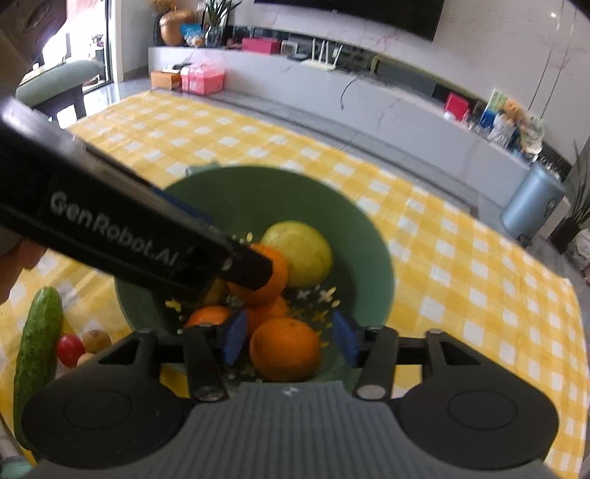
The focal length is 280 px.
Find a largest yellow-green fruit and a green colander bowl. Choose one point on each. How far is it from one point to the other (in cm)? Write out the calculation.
Largest yellow-green fruit: at (301, 254), depth ≈ 21.8 cm
Green colander bowl: at (280, 192), depth ≈ 25.3 cm
Gap in the image plane ≈ 6.0 cm
Depth gap = 25.3 - 21.8 = 3.5 cm
Distance = √(gap in the image plane² + depth gap²) = √(6.0² + 3.5²) = 6.9 cm
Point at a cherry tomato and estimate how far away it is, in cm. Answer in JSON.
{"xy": [70, 348], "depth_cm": 15.9}
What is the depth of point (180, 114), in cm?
48.6
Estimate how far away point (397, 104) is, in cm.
127.8
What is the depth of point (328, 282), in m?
0.256
